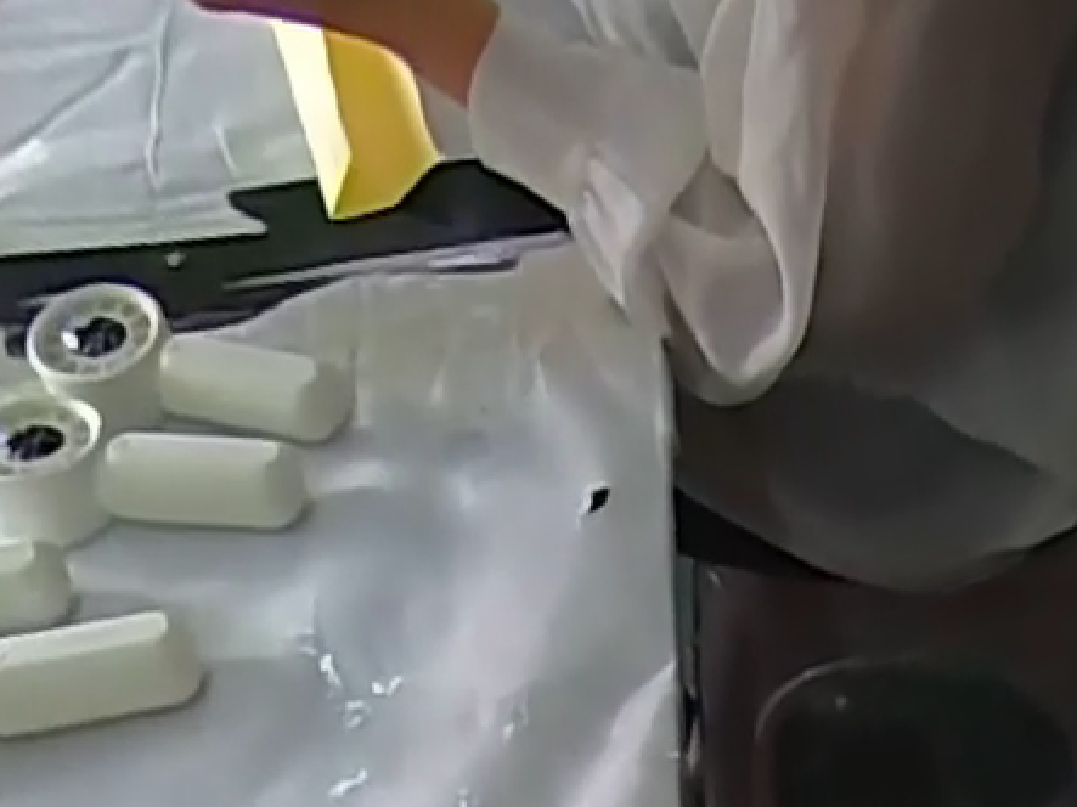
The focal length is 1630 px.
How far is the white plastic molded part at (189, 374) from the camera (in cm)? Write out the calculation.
Edge pixels: (32, 320), (332, 436)
True size ~ 11.5 cm
Size in pixels = sqrt((332 - 32)**2 + (436 - 320)**2) = 322 px
Depth = focal length * true size / size in pixels = 1630 * 11.5 / 322 = 58.2 cm
